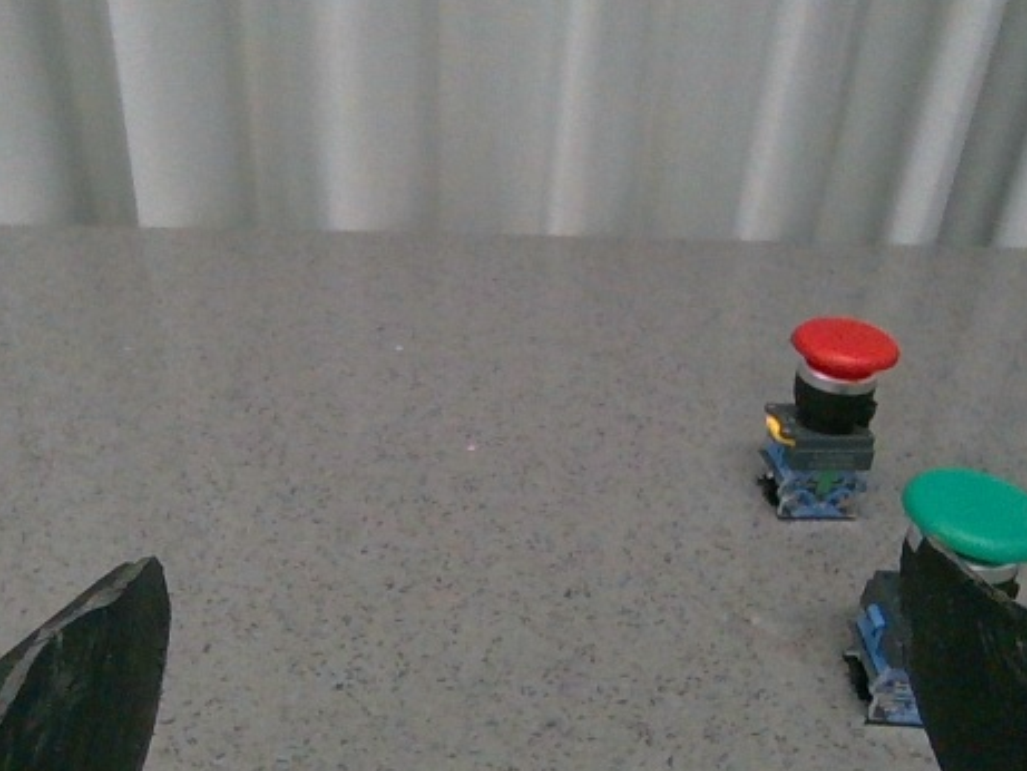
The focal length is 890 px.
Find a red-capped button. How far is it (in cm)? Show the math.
Position in the image: (843, 346)
Edge pixels: (796, 348), (898, 348)
Apparent size = 898 − 796 = 102 px
Real size ≈ 3.7 cm
Depth = focal length × real size / apparent size = 890 × 3.7 / 102 = 32.3 cm
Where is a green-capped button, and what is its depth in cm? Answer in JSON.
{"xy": [990, 522], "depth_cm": 24.0}
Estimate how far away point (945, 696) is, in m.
0.090
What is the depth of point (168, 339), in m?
0.503
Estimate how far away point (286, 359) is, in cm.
48.2
